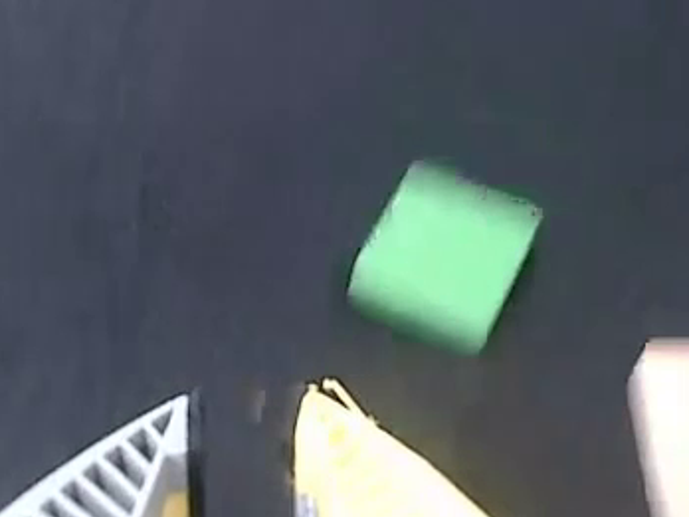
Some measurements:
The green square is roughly 36 mm across.
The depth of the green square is 216 mm.
